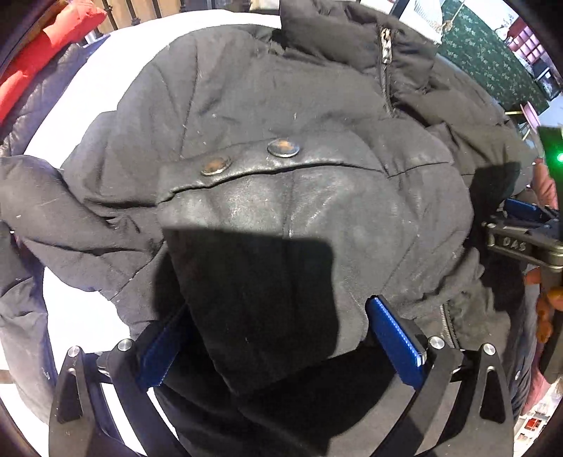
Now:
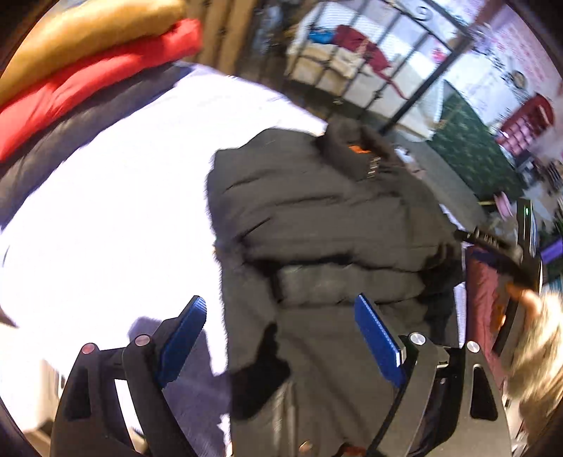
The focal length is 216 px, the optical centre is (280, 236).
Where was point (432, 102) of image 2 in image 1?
[429, 5]
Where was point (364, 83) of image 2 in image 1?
out of view
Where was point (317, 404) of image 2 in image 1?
out of view
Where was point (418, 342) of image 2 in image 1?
on the gripper
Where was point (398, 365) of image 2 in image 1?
on the gripper
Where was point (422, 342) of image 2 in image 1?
on the gripper
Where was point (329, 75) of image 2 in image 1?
out of view
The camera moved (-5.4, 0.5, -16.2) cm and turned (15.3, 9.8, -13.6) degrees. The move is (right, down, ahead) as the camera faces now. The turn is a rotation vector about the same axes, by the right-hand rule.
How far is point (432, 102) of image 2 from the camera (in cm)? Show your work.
In image 1: (429, 5)
Lens distortion: too large to triangulate
Depth by eye ~ 108.9 cm
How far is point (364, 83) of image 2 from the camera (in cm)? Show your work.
In image 1: out of view, so can't triangulate
Depth by eye ~ 104.3 cm
